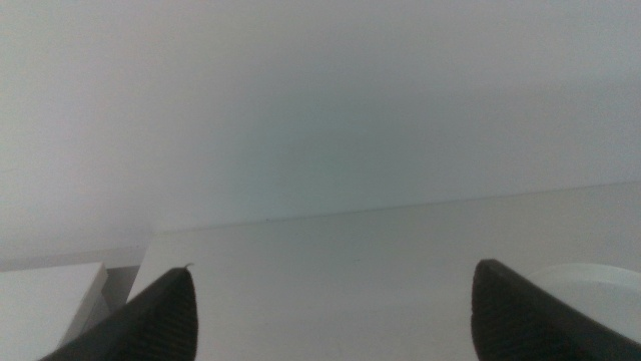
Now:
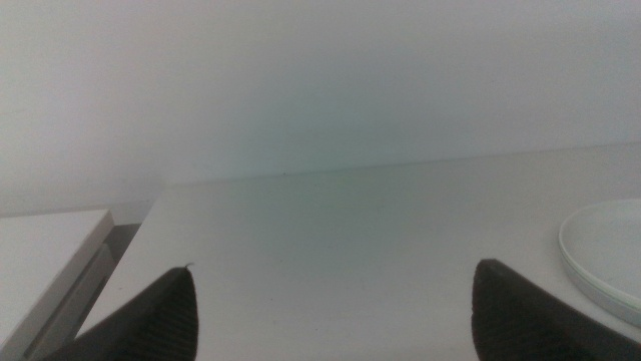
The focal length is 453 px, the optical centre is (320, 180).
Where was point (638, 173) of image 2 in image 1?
[589, 221]
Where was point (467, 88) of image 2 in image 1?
[436, 141]
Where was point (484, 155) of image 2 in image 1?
[452, 198]
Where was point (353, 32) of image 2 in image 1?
[330, 95]
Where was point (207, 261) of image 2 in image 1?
[200, 322]
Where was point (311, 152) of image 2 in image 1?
[294, 199]
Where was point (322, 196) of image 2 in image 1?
[304, 245]
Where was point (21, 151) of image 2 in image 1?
[16, 205]
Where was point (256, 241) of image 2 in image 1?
[245, 298]
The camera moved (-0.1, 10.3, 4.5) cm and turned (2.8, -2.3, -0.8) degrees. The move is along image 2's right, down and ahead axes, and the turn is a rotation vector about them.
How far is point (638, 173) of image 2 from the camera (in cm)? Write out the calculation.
Match in image 1: (589, 221)
Lens distortion: small
With the camera's turn undone = (589, 221) rotated by (-2.8, 2.3, 0.8) degrees = (615, 249)
Parallax in y = 249 − 173 = 76 px
Pixels from centre = 249 − 180 = 69 px
Depth = (focal length × move down − pixels from centre × move ahead) / parallax = (453 × 10.3 − 69 × 4.5) / 76 = (4665.9 − 310.5) / 76 = 4355.4 / 76 = 57.3 cm
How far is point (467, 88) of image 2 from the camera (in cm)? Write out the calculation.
Match in image 1: (436, 141)
Lens distortion: small
With the camera's turn undone = (436, 141) rotated by (-2.8, 2.3, 0.8) degrees = (456, 165)
Parallax in y = 165 − 88 = 77 px
Pixels from centre = 165 − 180 = -15 px
Depth = (focal length × move down − pixels from centre × move ahead) / parallax = (453 × 10.3 − (-15) × 4.5) / 77 = (4665.9 − (-67.5)) / 77 = 4733.4 / 77 = 61.5 cm
